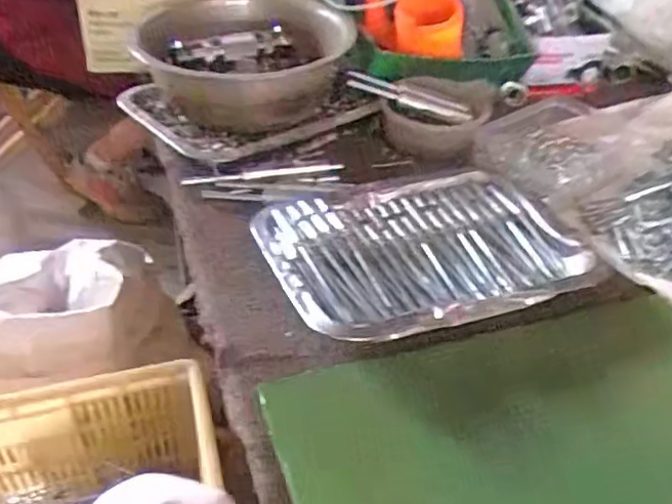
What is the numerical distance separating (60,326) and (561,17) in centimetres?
77.5

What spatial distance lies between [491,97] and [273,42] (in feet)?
0.880

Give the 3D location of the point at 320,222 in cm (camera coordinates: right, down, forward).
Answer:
(-1.3, -2.4, 52.8)

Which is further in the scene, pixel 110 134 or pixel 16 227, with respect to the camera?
pixel 16 227

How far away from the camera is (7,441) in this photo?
32.30 inches

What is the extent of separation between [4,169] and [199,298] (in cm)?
120.5

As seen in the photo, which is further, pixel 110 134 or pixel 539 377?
pixel 110 134

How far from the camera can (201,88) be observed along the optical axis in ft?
1.946

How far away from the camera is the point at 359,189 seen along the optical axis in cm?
58.3

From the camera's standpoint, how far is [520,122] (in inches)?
26.15

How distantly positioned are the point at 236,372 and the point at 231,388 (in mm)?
13

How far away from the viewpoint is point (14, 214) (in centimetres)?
151.9

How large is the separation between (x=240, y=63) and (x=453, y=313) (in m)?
0.347

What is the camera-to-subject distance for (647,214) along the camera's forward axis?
0.594 metres

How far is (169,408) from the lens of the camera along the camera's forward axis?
882 mm

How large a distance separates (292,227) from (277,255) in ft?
0.127

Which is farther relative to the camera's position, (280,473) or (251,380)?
(251,380)

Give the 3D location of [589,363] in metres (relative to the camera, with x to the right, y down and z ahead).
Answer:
(0.184, 0.081, 0.460)

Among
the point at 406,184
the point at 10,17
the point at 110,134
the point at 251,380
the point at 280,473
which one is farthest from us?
the point at 110,134

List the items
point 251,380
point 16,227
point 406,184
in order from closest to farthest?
point 251,380, point 406,184, point 16,227

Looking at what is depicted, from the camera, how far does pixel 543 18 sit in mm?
777

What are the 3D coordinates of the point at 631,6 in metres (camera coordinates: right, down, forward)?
(0.408, -0.339, 0.874)

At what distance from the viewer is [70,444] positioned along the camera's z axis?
34.01 inches
